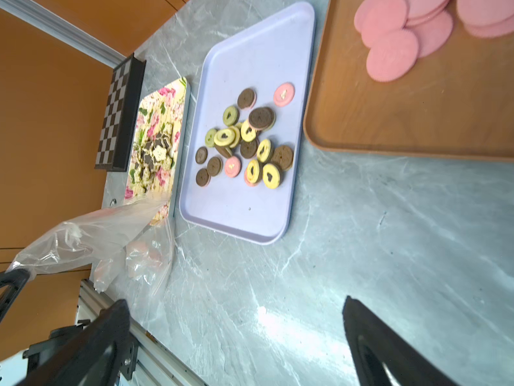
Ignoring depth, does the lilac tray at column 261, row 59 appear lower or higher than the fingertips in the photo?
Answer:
higher
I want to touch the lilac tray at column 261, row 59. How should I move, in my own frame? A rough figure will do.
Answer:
1 inch right, 4 inches up, 13 inches forward
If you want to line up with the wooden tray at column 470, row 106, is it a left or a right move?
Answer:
right
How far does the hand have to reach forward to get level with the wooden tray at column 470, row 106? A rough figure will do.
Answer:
5 inches
